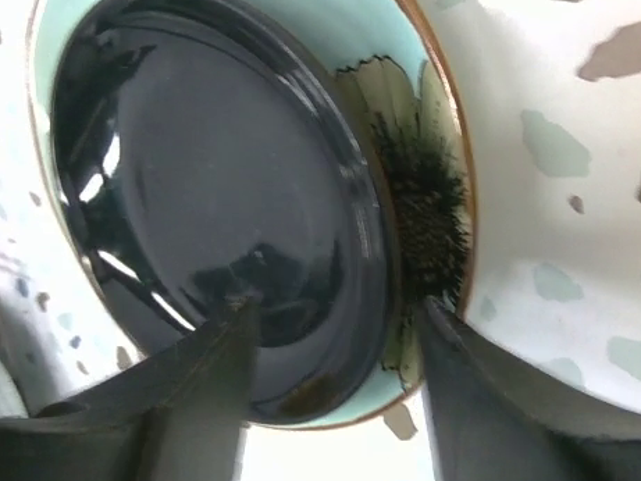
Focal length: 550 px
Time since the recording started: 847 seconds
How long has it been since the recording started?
847 seconds
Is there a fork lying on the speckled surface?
No, there is no fork in view on the surface.
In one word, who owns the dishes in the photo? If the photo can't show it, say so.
Unknown
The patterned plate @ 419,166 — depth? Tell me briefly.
That's 6.0 inches.
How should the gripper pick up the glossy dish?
Gently, by its rim
